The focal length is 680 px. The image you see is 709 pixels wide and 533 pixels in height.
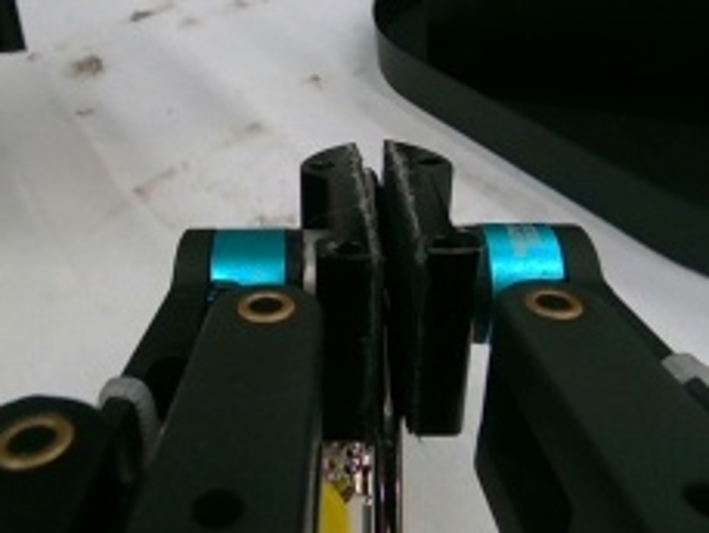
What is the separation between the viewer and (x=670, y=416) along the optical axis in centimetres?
6.1

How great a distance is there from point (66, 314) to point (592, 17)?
261 millimetres

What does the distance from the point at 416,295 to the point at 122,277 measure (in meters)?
0.23

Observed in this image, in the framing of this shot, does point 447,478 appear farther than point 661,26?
No

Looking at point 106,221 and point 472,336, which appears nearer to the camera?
point 472,336

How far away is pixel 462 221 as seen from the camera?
0.942 feet

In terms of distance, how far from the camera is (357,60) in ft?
1.27

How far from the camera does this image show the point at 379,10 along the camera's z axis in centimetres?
37.6

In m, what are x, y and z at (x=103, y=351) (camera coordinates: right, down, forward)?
(-0.099, 0.034, 0.262)

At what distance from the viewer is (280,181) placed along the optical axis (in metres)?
0.32

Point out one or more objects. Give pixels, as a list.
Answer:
- ring (382,522)

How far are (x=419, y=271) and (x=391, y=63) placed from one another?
0.28 m

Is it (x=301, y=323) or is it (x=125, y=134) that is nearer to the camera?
(x=301, y=323)

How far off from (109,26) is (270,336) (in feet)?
1.49

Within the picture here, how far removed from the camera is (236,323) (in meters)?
0.07

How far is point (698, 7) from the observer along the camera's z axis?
0.910 ft

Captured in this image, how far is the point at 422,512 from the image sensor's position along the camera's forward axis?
0.679ft

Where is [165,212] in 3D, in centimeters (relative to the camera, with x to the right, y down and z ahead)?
(-9.0, -2.6, 31.4)
